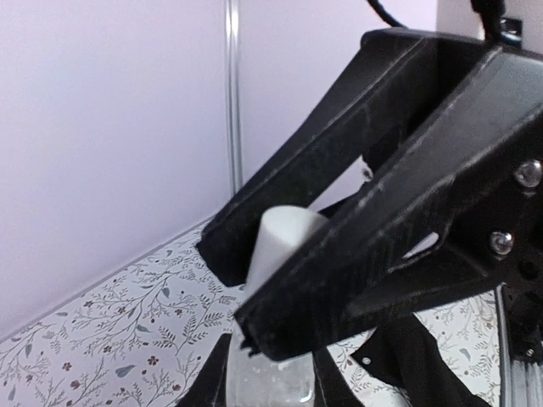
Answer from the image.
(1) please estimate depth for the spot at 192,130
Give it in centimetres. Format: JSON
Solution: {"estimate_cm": 69.0}
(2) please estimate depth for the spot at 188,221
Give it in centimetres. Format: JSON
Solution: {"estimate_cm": 74.3}
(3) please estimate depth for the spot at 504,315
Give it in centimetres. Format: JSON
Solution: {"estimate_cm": 37.6}
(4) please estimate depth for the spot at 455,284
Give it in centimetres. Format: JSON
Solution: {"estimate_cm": 6.1}
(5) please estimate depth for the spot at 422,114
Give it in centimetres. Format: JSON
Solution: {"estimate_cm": 6.7}
